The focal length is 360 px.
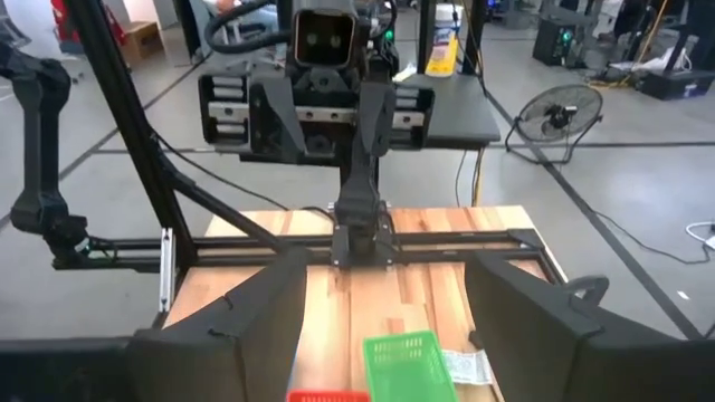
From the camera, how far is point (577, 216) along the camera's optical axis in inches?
86.56

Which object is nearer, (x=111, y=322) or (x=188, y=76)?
(x=111, y=322)

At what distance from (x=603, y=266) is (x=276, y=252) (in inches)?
72.99

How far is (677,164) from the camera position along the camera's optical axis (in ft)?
8.709

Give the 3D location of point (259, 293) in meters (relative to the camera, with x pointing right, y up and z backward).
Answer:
(-0.019, -0.018, -0.074)

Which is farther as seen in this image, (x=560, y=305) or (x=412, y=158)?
(x=412, y=158)

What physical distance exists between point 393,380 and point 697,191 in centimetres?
290.5

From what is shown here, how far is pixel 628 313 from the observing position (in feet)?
5.369

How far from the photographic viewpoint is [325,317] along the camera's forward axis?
64.9cm

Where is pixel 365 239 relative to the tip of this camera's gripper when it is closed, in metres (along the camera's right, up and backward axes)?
(0.013, -0.055, -0.621)

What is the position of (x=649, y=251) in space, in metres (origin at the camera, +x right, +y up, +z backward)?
(1.610, -0.264, -1.946)

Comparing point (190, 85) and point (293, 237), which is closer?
point (293, 237)

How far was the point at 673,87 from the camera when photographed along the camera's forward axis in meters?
3.511

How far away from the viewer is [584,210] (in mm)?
2248

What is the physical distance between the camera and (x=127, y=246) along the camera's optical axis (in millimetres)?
775

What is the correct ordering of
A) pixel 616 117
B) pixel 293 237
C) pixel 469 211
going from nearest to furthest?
pixel 293 237
pixel 469 211
pixel 616 117

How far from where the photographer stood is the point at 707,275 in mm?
1808

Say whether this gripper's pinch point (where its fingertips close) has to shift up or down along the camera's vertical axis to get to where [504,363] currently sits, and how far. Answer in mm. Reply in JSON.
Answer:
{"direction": "down", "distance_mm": 19}

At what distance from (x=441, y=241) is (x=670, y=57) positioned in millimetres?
4393

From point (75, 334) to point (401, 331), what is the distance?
5.408 ft

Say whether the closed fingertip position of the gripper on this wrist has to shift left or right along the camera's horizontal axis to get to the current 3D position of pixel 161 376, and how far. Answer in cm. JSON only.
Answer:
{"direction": "left", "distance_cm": 3.0}

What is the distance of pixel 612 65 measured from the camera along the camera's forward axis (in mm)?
3942

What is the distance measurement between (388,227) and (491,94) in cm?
353.5

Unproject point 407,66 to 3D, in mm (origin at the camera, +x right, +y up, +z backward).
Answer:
(192, 497, -1307)

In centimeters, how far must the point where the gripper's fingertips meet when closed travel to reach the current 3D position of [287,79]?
19.2

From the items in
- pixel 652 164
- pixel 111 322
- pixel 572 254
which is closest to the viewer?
pixel 111 322

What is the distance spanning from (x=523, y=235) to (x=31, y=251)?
249.3 centimetres
